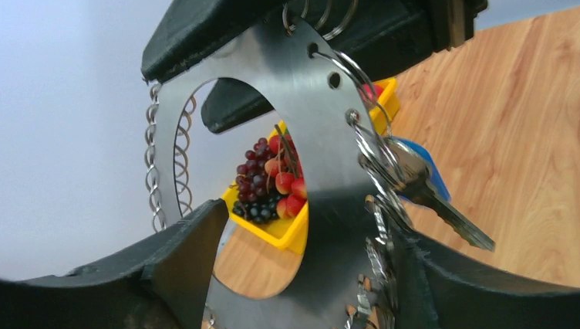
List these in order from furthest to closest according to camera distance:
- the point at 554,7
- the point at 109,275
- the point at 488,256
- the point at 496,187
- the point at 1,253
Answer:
1. the point at 554,7
2. the point at 1,253
3. the point at 496,187
4. the point at 488,256
5. the point at 109,275

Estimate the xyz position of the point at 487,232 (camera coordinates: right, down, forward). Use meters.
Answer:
(0.239, 0.082, 0.397)

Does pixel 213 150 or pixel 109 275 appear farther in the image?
pixel 213 150

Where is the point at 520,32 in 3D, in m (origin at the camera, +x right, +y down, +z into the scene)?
(0.408, -0.233, 0.582)

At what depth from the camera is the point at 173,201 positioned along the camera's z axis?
0.164 metres

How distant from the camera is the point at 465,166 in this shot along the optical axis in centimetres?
47.5

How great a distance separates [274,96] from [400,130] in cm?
53.4

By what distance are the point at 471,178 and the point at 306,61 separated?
43.4 cm

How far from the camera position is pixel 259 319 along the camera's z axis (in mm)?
135

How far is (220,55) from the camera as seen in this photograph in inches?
4.82

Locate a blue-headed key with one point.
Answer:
[424, 188]

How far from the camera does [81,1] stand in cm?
54.5

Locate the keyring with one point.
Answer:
(301, 81)

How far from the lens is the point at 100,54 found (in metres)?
0.567

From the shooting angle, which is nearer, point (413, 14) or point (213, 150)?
point (413, 14)

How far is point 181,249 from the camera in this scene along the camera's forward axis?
3.65 inches

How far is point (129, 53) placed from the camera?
1.956ft

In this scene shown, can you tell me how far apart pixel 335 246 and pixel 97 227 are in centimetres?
58.0

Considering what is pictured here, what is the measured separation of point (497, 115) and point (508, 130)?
0.038 metres
